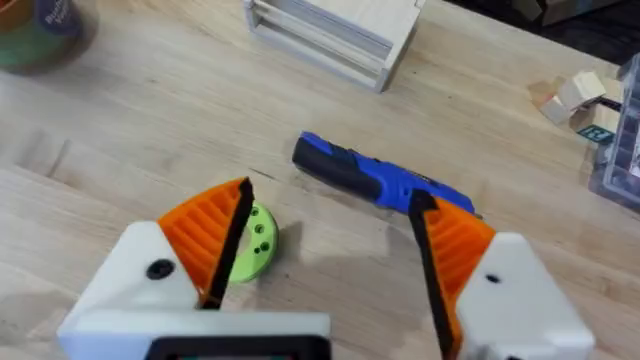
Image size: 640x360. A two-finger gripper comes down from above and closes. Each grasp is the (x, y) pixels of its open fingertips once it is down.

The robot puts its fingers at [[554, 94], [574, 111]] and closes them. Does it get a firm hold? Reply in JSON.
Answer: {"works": false, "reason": "too_narrow"}

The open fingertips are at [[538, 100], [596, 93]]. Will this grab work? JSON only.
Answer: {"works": true}

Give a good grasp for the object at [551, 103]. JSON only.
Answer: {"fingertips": [[553, 80], [584, 117]]}

